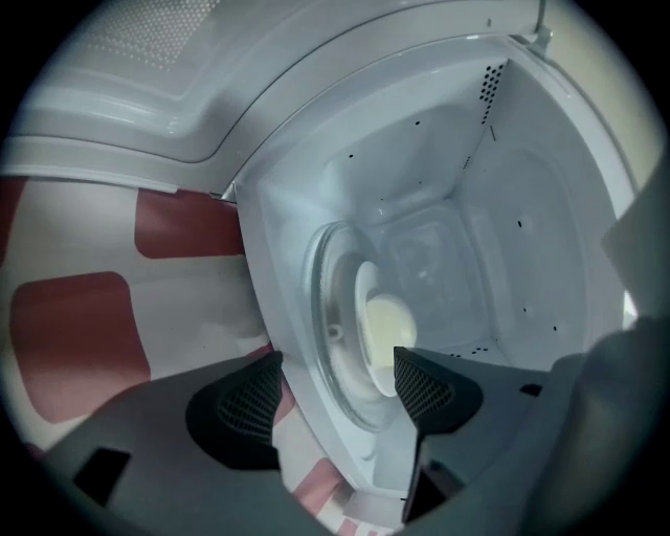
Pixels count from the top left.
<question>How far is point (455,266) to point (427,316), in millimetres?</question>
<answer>about 111 mm</answer>
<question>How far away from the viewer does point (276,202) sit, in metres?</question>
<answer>about 0.101 m</answer>
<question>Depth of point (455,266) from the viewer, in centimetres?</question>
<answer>about 25.1 cm</answer>
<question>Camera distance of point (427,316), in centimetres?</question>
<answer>about 28.2 cm</answer>
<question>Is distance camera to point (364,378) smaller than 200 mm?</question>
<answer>yep</answer>
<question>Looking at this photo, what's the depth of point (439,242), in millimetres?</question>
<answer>about 261 mm</answer>
